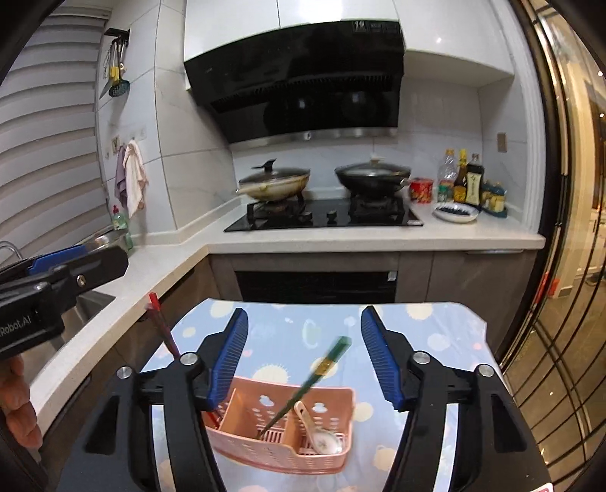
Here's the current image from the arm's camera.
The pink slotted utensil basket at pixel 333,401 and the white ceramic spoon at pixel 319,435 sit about 7.1 centimetres from each other.
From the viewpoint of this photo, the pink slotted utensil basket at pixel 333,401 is 19.7 centimetres away.
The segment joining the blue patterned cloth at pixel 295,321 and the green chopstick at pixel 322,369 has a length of 32.1 centimetres.
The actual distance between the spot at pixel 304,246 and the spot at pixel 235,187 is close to 77.6 centimetres.
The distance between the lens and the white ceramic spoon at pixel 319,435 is 21.5 centimetres.
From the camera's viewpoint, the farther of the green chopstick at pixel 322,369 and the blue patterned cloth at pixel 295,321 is the blue patterned cloth.
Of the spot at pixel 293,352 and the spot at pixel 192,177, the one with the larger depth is the spot at pixel 192,177.
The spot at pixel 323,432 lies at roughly 21.8 centimetres from the camera.
